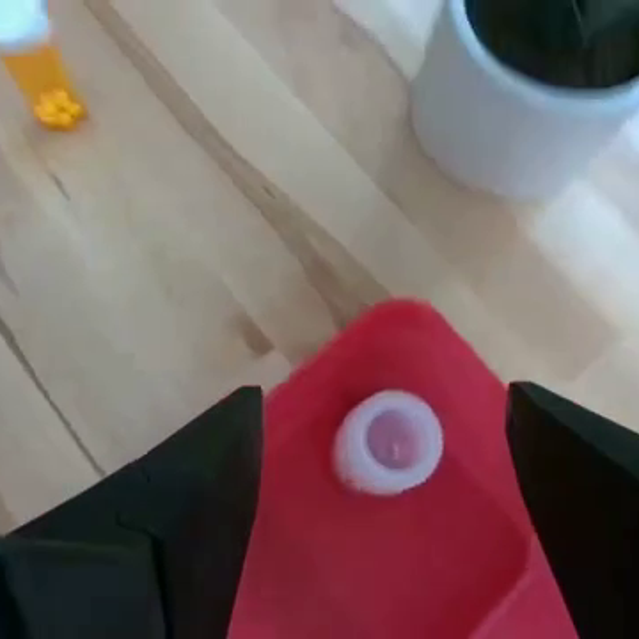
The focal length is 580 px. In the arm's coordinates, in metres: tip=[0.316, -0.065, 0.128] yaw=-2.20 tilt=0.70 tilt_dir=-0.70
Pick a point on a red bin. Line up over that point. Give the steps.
Red bin: at (389, 522)
Where the gripper would land: (363, 454)
Error right in the image ≈ 0.015 m
Error up in the image ≈ -0.021 m
Image right, in the arm's axes = (cos(yaw), sin(yaw)) = (cos(-2.20), sin(-2.20)) = (-0.589, -0.808)
Image up, in the arm's axes = (-sin(yaw), cos(yaw)) = (0.808, -0.589)
Move = error right · image right + error up · image up = 0.015 · (-0.589, -0.808) + (-0.021) · (0.808, -0.589) = (-0.026, 0.000) m
New position = tip + move = (0.316, -0.065) + (-0.026, 0.000) = (0.290, -0.065) m
Length of the move = √((-0.026)² + 0.000²) = 0.026 m
Lined up before the move (within 0.02 m)? 0.026 ≥ 0.02, so no
